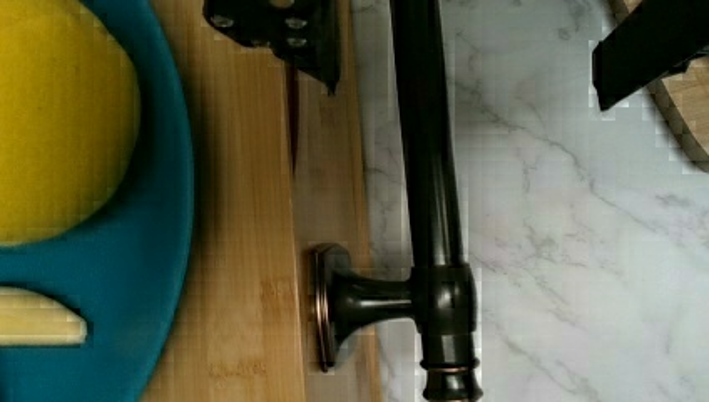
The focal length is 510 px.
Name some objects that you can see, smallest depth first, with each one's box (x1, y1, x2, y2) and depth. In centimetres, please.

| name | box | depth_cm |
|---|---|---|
| yellow round fruit | [0, 0, 140, 245] | 14.4 |
| wooden board | [144, 0, 380, 402] | 18.7 |
| pale yellow stick | [0, 286, 87, 347] | 18.8 |
| blue plate | [0, 0, 194, 402] | 19.1 |
| black metal handle | [313, 0, 482, 400] | 20.9 |

